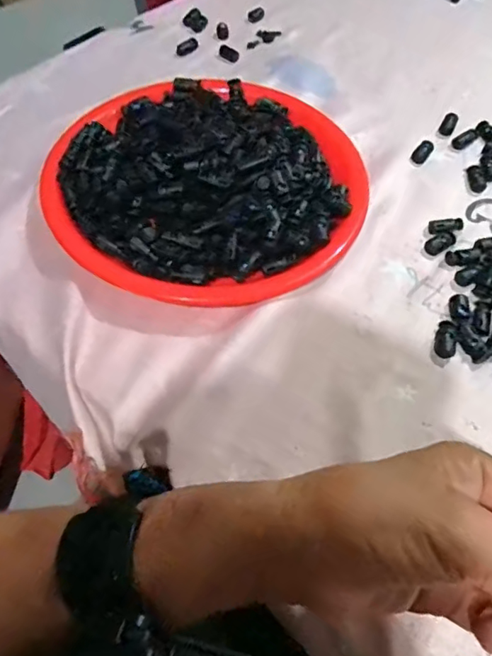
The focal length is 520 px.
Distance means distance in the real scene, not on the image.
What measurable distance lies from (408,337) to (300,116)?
229 mm

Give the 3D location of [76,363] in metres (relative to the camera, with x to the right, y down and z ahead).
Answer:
(-0.115, 0.024, 0.351)

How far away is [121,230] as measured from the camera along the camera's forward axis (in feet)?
1.274

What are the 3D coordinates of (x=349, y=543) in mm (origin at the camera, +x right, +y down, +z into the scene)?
(37, 77, 187)

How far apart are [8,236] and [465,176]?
1.289 ft

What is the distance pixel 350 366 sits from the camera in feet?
1.171

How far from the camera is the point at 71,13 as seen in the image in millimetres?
1554

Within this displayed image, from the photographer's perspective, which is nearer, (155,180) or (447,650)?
(447,650)

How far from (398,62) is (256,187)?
1.014 feet

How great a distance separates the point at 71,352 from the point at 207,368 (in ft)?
0.306

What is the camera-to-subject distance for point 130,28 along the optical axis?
595 mm

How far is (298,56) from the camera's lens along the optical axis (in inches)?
22.18

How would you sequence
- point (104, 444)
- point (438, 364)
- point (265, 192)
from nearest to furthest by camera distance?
1. point (104, 444)
2. point (438, 364)
3. point (265, 192)

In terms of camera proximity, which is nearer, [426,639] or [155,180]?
[426,639]

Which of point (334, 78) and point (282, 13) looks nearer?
point (334, 78)

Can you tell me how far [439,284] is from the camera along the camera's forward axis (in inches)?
15.72

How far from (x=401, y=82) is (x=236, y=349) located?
391 millimetres

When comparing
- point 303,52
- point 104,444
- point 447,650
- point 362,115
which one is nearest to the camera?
point 447,650

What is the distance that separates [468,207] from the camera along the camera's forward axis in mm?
447

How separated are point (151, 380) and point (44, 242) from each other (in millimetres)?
146

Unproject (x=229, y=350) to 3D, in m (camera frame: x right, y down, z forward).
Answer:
(-0.012, 0.015, 0.354)

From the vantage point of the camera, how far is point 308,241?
388mm

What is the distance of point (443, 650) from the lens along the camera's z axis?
26.5cm
